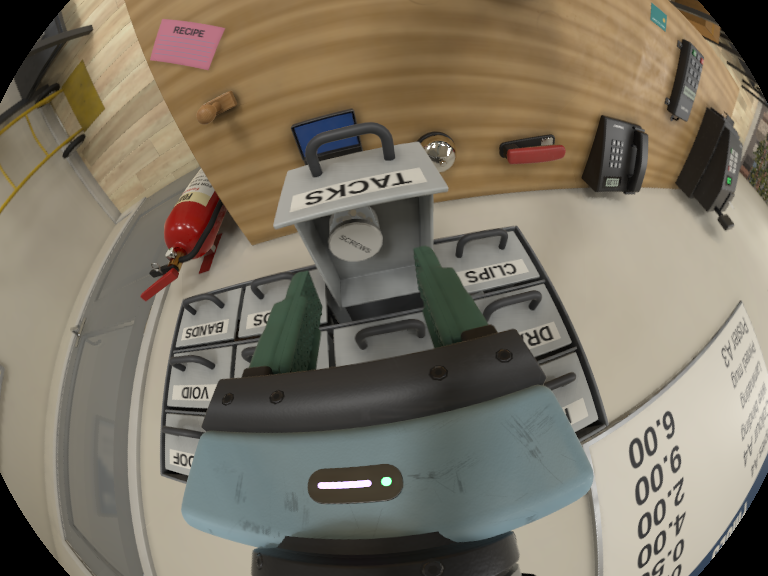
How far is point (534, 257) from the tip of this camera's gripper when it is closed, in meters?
0.203

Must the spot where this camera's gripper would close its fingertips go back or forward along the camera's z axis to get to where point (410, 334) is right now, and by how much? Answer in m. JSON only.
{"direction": "forward", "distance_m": 0.070}

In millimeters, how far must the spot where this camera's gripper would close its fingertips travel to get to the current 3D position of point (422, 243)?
124

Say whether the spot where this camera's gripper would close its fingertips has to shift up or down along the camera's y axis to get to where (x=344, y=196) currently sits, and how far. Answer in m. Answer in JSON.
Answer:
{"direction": "up", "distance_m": 0.048}

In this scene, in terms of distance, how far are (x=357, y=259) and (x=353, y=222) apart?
42 mm

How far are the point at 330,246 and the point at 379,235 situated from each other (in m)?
0.042

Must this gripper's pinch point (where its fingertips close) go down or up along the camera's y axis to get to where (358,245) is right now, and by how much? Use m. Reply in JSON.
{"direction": "up", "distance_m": 0.030}

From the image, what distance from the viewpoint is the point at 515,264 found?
0.810 ft

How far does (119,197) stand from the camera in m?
1.013

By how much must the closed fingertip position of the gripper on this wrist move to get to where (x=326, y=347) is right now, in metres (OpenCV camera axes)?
(-0.041, 0.060, 0.073)

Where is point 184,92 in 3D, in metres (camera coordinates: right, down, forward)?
(-0.334, -0.327, 0.245)

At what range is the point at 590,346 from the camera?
0.328 meters

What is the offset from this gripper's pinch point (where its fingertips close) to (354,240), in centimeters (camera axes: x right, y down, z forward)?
(-1.3, -3.3, 5.4)

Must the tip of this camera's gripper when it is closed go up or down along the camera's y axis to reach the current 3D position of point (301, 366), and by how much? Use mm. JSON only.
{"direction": "down", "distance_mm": 40}

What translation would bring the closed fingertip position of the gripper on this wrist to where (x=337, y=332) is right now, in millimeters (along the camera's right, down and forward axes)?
(-32, 47, 80)

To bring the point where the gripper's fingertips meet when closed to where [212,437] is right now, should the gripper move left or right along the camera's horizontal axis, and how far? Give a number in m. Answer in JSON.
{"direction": "left", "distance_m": 0.034}

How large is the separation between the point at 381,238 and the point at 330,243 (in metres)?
0.042

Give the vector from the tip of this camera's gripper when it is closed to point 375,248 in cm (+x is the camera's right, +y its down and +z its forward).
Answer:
(0.4, -2.9, 6.6)

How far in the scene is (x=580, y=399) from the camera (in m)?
0.161

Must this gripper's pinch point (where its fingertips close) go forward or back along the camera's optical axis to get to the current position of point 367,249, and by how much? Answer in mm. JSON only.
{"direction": "forward", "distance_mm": 65}
